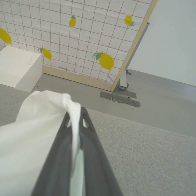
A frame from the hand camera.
farthest of the white box located at (9, 70) and the surface at (66, 81)	The surface at (66, 81).
the white box located at (9, 70) → the surface at (169, 40) length	822 mm.
the surface at (192, 33) camera distance	714 mm.
